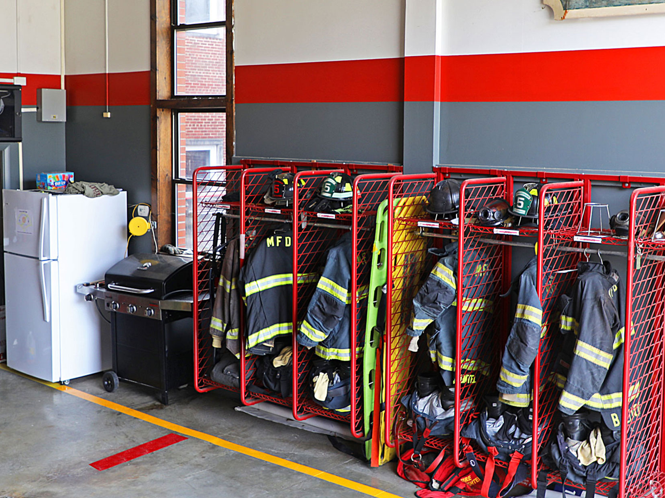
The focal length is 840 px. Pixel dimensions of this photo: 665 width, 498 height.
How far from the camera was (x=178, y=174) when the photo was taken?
253 inches

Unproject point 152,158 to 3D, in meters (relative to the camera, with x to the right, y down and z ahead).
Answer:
(-1.38, -0.70, 6.30)

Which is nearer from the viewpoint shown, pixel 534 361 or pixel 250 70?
pixel 534 361

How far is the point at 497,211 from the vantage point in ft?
13.3

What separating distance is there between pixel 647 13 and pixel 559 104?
585mm

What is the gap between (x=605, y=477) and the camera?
3984 mm

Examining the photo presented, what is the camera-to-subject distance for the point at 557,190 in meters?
4.21

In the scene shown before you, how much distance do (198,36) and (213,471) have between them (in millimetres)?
3246

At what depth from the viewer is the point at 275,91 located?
5578 millimetres

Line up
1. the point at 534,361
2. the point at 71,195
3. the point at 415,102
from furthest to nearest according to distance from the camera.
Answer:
the point at 71,195 → the point at 415,102 → the point at 534,361

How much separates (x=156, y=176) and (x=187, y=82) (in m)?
0.75

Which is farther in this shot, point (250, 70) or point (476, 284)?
point (250, 70)

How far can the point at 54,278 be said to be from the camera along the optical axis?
590 cm

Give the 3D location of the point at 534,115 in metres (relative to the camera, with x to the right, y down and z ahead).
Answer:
(1.06, -0.70, 4.49)

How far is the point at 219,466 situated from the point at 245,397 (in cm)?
49

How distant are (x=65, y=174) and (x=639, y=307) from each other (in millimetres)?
4482

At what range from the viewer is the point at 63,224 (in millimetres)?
5886

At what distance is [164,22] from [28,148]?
5.08 ft

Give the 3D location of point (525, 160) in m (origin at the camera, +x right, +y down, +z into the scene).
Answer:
(1.01, -0.47, 4.53)

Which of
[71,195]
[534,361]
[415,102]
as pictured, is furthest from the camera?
[71,195]

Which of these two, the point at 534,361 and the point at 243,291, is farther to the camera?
the point at 243,291

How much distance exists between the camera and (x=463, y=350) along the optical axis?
4.36 meters

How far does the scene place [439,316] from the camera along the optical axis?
4227mm
